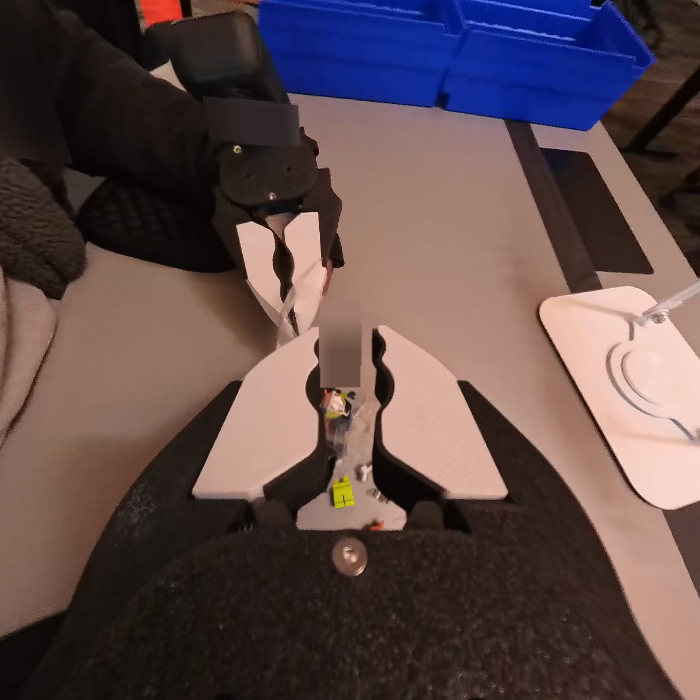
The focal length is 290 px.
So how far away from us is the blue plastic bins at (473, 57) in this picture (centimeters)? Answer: 42.6 cm
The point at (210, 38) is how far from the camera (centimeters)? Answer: 13.2 cm
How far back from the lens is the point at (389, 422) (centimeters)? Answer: 8.0 cm
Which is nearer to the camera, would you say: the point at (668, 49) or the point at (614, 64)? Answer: the point at (614, 64)
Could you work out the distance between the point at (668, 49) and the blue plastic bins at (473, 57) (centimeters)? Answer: 409.5 cm
